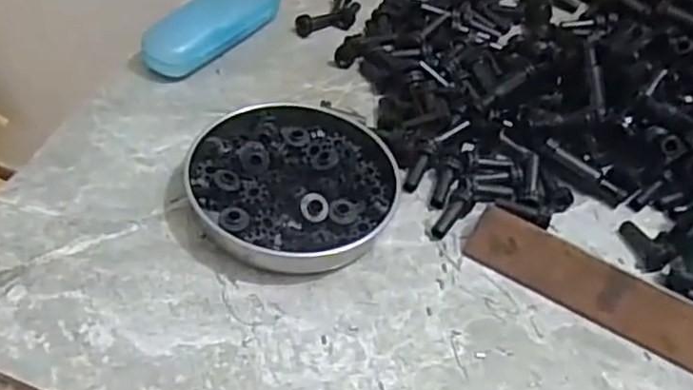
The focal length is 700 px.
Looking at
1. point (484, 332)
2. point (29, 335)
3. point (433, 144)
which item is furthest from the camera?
point (433, 144)

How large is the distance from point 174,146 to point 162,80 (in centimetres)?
8.7

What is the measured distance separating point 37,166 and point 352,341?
25.4 cm

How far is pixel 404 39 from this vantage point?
2.035 feet

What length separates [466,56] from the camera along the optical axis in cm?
61.0

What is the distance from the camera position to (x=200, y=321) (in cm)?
40.4

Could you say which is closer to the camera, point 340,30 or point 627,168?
point 627,168

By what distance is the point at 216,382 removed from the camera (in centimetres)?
37.7

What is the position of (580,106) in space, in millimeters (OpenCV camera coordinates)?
(184, -70, 565)

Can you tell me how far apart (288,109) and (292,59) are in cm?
9.3

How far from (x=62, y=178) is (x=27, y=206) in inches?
1.32

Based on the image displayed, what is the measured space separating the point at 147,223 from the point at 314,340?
0.138 m

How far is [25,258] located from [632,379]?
36.9 cm

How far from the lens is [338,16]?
0.653 metres

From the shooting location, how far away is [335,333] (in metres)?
0.410

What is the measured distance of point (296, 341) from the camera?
15.87 inches

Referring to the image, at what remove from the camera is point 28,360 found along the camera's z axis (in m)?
0.370

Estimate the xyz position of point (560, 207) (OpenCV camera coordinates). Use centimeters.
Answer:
(14.9, 0.9, 50.3)

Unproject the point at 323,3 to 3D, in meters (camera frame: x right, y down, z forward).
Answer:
(-0.023, -0.188, 0.682)

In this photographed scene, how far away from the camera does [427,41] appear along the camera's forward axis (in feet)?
2.030

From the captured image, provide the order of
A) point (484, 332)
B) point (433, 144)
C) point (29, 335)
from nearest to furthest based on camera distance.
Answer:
point (29, 335)
point (484, 332)
point (433, 144)

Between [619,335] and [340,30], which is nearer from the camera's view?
[619,335]

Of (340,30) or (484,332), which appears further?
(340,30)
